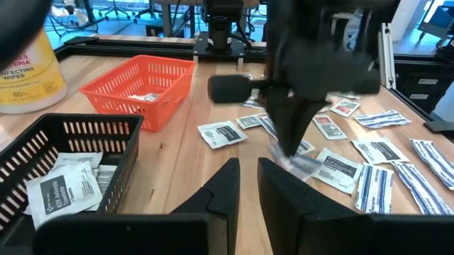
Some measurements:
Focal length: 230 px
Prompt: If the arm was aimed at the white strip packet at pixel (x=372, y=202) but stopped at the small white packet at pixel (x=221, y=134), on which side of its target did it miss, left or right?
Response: Left

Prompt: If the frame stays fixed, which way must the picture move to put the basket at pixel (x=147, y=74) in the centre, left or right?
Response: Right

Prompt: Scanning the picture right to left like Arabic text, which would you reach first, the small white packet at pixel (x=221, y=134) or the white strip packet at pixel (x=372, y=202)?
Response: The white strip packet

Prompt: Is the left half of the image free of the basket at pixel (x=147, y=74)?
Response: No

